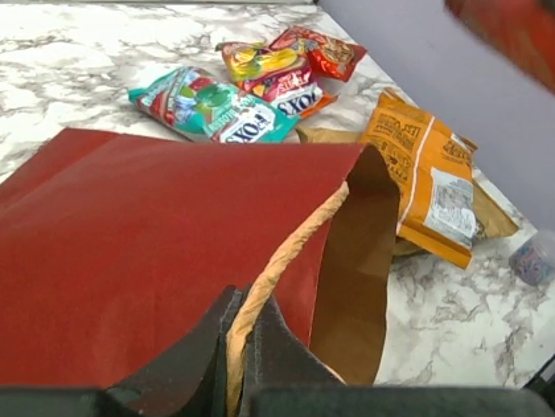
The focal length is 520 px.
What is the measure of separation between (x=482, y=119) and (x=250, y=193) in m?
0.766

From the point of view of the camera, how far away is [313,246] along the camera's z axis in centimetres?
16.4

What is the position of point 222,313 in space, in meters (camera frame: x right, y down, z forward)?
(-0.012, 0.024, 0.116)

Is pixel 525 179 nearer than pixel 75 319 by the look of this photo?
No

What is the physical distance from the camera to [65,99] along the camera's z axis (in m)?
0.568

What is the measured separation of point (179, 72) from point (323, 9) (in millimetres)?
527

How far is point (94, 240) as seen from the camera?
0.206 m

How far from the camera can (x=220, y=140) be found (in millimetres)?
583

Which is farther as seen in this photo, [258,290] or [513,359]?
[513,359]

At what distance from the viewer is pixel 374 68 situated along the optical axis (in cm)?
92.8

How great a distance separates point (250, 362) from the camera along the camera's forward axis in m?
0.089

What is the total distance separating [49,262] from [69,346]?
0.047 metres

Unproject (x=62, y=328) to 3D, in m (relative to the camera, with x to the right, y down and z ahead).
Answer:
(-0.075, 0.042, 0.178)

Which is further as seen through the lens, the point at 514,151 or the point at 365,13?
the point at 365,13

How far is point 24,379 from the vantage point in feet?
0.561

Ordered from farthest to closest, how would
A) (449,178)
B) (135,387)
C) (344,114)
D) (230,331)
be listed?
(344,114)
(449,178)
(230,331)
(135,387)

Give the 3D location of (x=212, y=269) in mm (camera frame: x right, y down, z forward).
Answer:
(-21, 20, 167)

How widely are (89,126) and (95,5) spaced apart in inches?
9.59

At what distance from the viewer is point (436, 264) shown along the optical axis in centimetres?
64.7

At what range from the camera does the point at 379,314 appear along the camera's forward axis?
0.974ft

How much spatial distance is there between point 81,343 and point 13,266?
0.066 meters

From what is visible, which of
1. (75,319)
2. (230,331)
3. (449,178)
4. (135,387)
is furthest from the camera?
(449,178)

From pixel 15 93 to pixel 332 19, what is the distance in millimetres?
679
